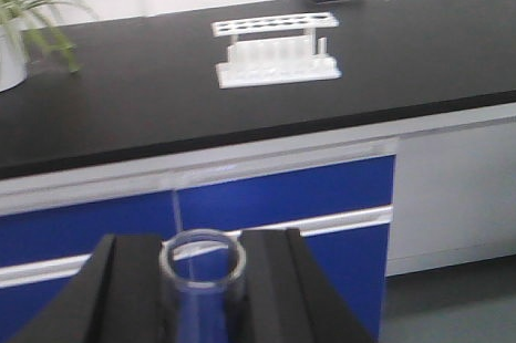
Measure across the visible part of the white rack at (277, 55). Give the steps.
True size: about 12.4 cm
Opposite edges: (274, 15), (280, 82)
Apparent size = sqrt((280 - 274)^2 + (82 - 15)^2) = 67 px
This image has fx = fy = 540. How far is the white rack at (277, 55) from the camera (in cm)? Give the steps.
Distance from the camera = focal length * true size / apparent size = 540 * 12.4 / 67 = 99.9 cm
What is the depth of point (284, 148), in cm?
87.6
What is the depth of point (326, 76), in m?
0.983
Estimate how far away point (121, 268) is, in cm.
10.9
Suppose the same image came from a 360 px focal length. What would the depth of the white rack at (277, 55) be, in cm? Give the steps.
Distance from the camera = focal length * true size / apparent size = 360 * 12.4 / 67 = 66.6 cm
